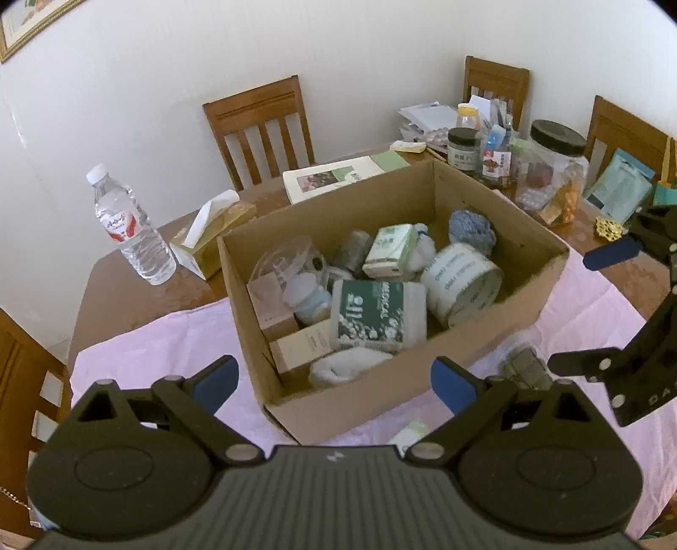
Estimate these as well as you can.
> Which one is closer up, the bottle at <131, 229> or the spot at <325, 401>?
The spot at <325, 401> is nearer.
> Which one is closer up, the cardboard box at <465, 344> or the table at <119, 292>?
The cardboard box is nearer.
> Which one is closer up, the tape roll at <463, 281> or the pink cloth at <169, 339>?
The tape roll is nearer.
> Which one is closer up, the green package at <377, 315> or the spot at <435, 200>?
The green package at <377, 315> is nearer.
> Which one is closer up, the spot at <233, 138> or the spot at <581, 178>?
The spot at <581, 178> is nearer.
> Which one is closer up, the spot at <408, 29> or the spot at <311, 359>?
The spot at <311, 359> is nearer.
